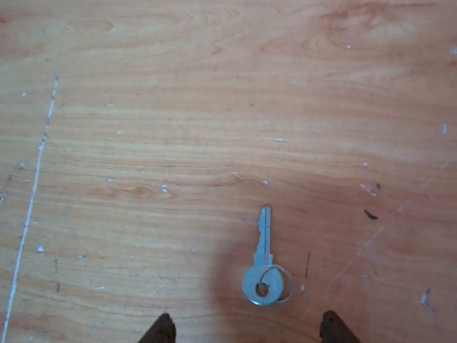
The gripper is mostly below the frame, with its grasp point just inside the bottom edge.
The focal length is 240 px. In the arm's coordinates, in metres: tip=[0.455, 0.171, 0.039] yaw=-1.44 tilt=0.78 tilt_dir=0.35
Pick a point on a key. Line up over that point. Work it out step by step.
Key: at (264, 269)
Going straight down, the gripper lands at: (254, 312)
Error right in the picture ~ 0.005 m
Error up in the picture ~ 0.018 m
Picture right, in the arm's axes = (cos(yaw), sin(yaw)) = (cos(-1.44), sin(-1.44)) = (0.130, -0.991)
Picture up, in the arm's axes = (-sin(yaw), cos(yaw)) = (0.991, 0.130)
Move = error right * picture right + error up * picture up = 0.005 * (0.130, -0.991) + 0.018 * (0.991, 0.130) = (0.018, -0.003) m
New position = tip + move = (0.455, 0.171) + (0.018, -0.003) = (0.473, 0.168) m
Length of the move = sqrt(0.018**2 + (-0.003)**2) = 0.018 m
Lined up before the move (within 0.02 m)? 0.018 < 0.02, so yes
